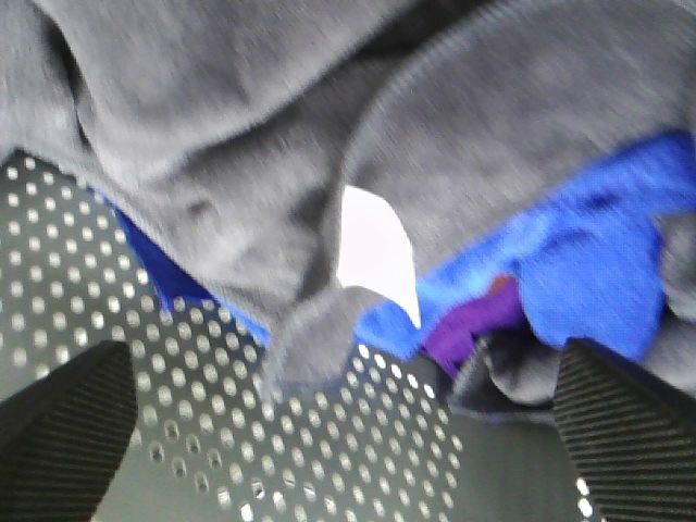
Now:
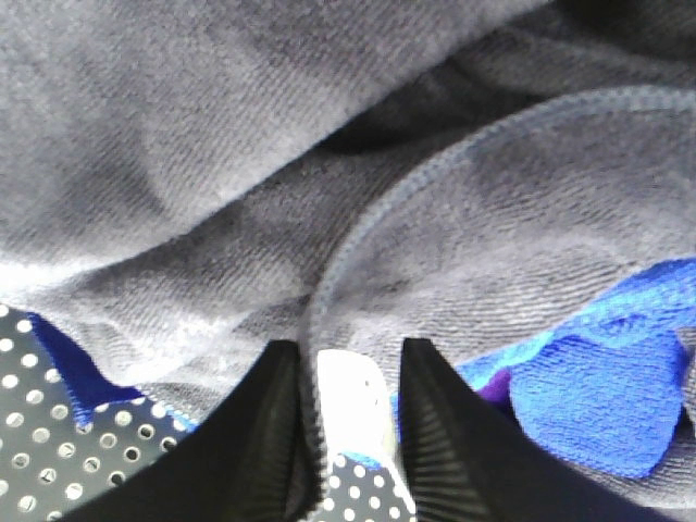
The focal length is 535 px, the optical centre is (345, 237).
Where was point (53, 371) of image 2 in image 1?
[141, 269]
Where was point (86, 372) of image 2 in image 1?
[166, 271]
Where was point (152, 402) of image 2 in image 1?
[219, 305]
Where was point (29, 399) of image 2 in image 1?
[123, 289]
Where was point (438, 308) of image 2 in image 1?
[452, 187]
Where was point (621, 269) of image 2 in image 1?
[595, 144]
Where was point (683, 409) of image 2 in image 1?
[663, 295]
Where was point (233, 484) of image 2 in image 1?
on the gripper
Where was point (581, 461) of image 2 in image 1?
hidden
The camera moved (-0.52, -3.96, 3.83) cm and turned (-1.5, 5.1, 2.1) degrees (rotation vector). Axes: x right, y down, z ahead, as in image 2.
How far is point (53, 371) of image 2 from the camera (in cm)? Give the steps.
Match in image 1: (141, 269)
Lens distortion: small
Corrected for the turn = (141, 269) rotated by (1.5, -5.1, -2.1) degrees = (86, 265)
Parallax in y = 265 - 371 = -106 px
Pixels from centre = 265 - 237 = 28 px
Depth = (focal length · move down - pixels from centre · move ahead) / parallax = (535 · (-3.96) - 28 · 3.83) / (-106) = (-2118.6 - 107.24) / (-106) = -2225.84 / (-106) = 21.0 cm
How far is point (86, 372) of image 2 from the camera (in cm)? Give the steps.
Match in image 1: (166, 271)
Lens distortion: small
Corrected for the turn = (166, 271) rotated by (1.5, -5.1, -2.1) degrees = (113, 266)
Parallax in y = 266 - 372 = -106 px
Pixels from centre = 266 - 237 = 29 px
Depth = (focal length · move down - pixels from centre · move ahead) / parallax = (535 · (-3.96) - 29 · 3.83) / (-106) = (-2118.6 - 111.07) / (-106) = -2229.67 / (-106) = 21.0 cm
